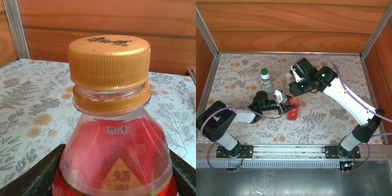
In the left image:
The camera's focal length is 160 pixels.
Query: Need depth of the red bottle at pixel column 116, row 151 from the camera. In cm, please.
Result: Approximately 6.0 cm.
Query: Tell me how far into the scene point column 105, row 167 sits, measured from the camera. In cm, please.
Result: Approximately 6.0 cm.
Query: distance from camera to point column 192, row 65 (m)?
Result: Approximately 0.598 m.
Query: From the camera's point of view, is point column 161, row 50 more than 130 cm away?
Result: No.
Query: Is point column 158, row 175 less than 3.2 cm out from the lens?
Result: No.
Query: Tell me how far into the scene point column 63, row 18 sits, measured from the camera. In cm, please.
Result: Approximately 64.3 cm.
